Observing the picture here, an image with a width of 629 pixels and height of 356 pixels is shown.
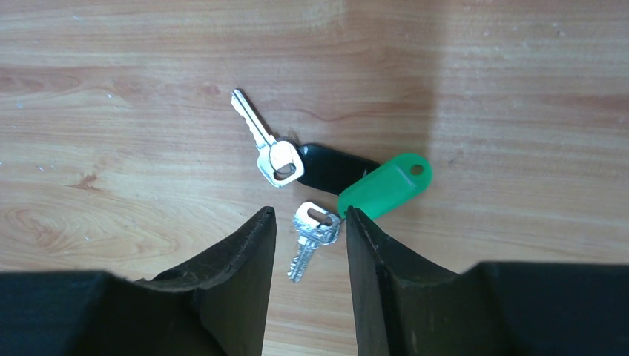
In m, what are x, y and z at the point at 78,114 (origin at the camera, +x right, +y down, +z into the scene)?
(-0.136, -0.036, 0.184)

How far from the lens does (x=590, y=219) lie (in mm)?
135

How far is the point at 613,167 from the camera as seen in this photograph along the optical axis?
0.127 m

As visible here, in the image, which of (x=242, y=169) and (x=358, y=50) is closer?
(x=358, y=50)

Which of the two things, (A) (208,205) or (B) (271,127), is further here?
(A) (208,205)

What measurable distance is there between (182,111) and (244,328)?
12.4cm

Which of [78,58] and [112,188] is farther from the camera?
[112,188]

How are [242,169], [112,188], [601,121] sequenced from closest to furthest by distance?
1. [601,121]
2. [242,169]
3. [112,188]

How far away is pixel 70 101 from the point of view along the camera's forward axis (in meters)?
0.183

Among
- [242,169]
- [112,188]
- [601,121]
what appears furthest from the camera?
[112,188]

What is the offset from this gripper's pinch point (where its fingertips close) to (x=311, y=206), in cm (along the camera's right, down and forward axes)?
(0.6, -0.2, 1.6)

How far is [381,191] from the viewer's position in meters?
0.144

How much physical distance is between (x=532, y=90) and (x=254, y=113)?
0.120 m

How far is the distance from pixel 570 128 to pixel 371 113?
0.079 meters

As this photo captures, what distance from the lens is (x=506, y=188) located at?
5.50 inches

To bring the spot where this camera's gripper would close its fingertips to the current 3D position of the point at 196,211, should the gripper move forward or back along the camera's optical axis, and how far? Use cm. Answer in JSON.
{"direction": "forward", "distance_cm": 3.7}

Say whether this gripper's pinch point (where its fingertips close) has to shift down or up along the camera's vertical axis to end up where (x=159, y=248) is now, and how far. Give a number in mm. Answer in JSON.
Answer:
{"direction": "down", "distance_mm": 28}

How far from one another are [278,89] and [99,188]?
137mm

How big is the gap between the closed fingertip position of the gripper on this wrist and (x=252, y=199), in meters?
0.036

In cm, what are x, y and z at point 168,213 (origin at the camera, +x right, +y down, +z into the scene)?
(-8.7, 2.2, 19.2)

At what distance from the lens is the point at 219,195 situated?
0.178 metres

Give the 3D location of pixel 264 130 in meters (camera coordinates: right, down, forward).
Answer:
(-0.023, -0.022, 0.157)

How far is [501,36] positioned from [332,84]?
0.226 feet

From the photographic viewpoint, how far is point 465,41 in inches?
4.94

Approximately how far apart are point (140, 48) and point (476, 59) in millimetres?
158

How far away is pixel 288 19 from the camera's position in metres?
0.139

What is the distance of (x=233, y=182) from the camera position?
0.174 m
